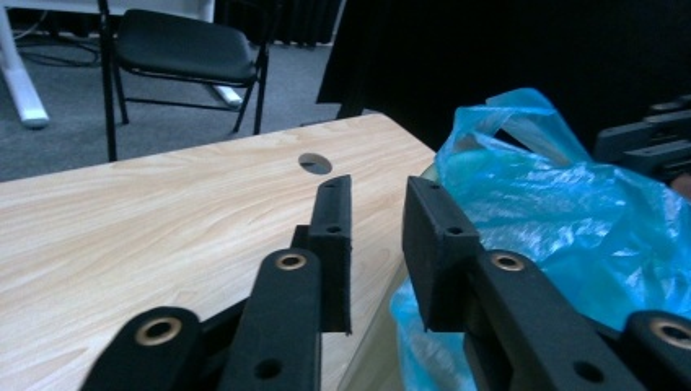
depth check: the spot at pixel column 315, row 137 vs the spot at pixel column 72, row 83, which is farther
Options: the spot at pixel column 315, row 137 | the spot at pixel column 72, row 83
the spot at pixel column 72, row 83
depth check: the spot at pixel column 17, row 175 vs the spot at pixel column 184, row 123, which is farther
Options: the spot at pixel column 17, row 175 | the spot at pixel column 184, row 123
the spot at pixel column 184, row 123
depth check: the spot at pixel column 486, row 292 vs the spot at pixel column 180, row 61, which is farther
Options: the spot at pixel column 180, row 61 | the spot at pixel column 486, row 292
the spot at pixel column 180, row 61
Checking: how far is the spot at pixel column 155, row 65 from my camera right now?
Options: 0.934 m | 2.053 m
0.934 m
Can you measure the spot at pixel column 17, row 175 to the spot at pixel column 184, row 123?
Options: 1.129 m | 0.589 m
0.589 m
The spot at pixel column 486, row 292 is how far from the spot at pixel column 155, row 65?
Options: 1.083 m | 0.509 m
1.083 m
